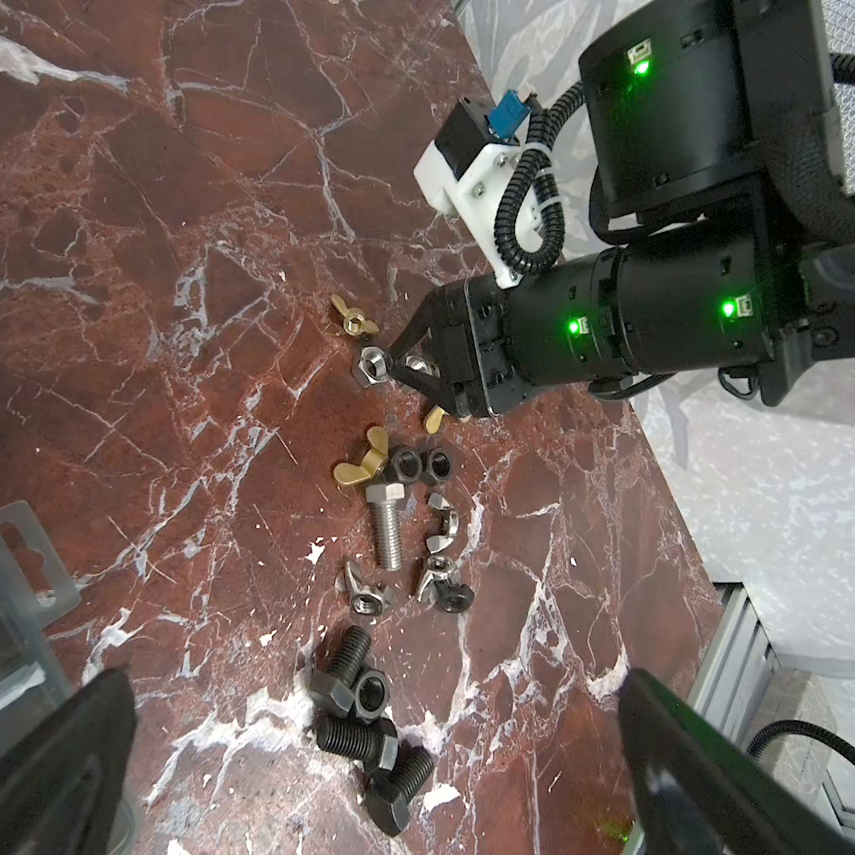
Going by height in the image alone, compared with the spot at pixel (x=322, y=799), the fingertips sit higher.
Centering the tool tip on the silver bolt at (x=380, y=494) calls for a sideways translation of 0.1 inches right.
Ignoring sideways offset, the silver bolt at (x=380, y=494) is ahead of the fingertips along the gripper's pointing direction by 7.2 inches.
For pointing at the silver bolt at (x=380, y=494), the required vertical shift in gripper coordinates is down.
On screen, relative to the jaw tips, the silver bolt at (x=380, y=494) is higher.
